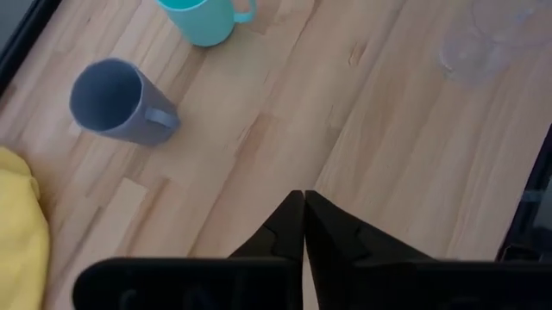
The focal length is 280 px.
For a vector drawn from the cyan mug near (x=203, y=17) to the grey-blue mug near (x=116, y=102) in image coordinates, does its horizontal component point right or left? left
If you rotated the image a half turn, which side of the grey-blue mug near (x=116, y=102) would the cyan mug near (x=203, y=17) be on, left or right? left
